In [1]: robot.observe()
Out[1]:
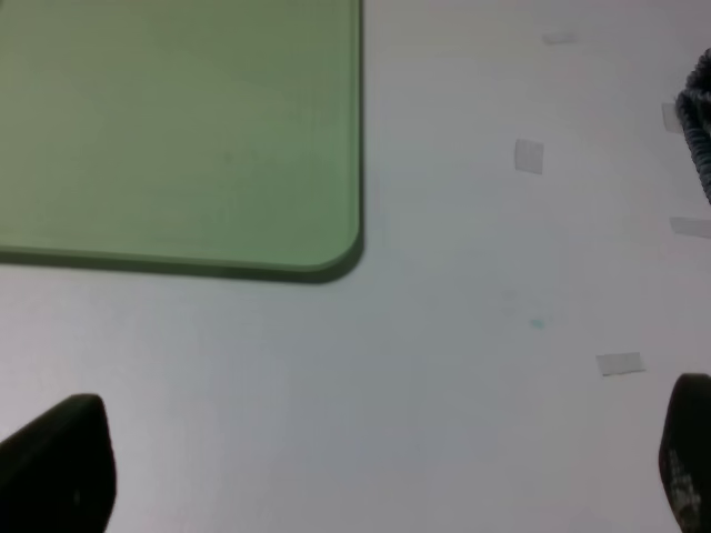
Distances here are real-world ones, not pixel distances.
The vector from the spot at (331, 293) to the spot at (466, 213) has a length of eleven centimetres.
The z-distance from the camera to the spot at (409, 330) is forty centimetres.
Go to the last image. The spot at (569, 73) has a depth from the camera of fifty-five centimetres.
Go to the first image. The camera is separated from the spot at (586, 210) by forty-seven centimetres.
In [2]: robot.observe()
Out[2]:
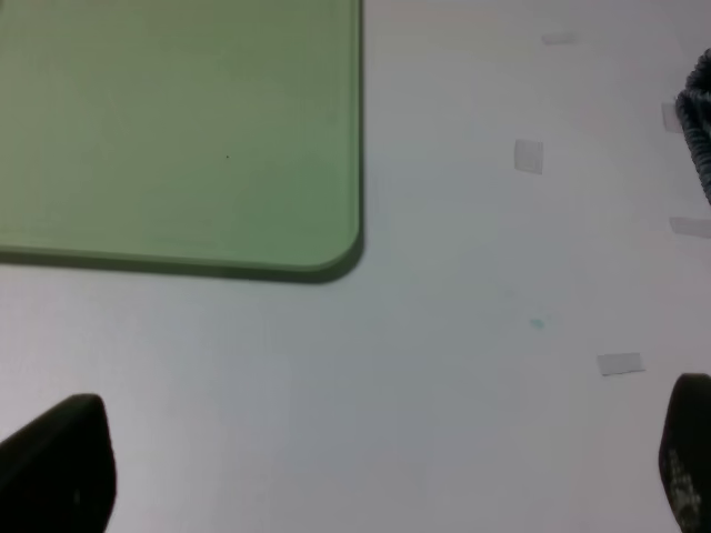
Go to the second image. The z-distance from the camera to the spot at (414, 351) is forty centimetres.
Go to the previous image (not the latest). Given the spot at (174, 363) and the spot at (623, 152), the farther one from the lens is the spot at (623, 152).
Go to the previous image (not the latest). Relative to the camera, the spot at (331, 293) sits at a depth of forty-one centimetres.
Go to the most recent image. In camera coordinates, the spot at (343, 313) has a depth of forty centimetres.
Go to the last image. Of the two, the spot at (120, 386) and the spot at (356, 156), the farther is the spot at (356, 156).
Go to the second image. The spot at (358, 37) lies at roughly fifty-four centimetres from the camera.
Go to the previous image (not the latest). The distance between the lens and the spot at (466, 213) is forty-six centimetres.
